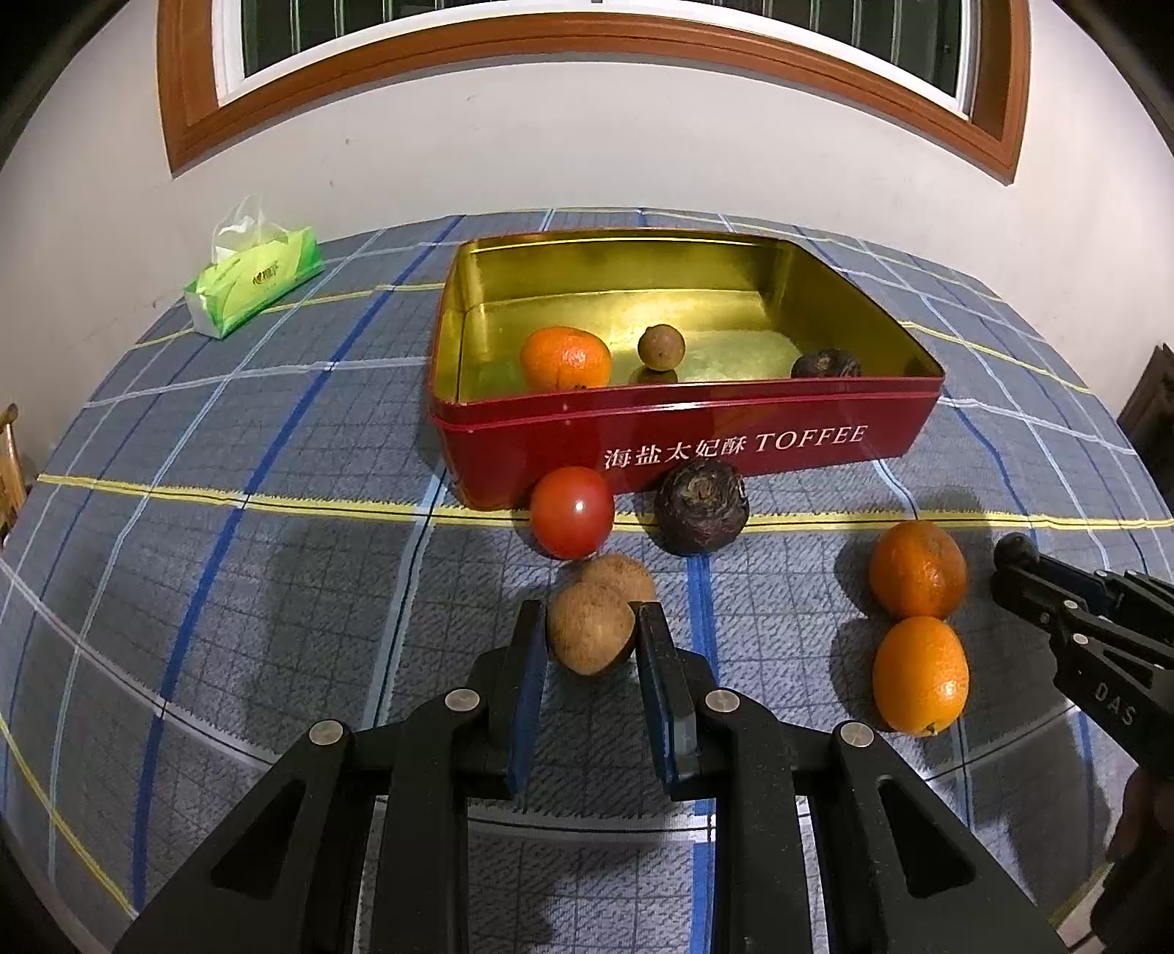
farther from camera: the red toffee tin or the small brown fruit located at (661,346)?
Looks like the small brown fruit.
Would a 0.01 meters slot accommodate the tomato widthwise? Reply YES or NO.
NO
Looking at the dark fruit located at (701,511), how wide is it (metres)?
It's about 0.034 meters across.
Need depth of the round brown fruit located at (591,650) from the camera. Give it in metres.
About 0.107 meters.
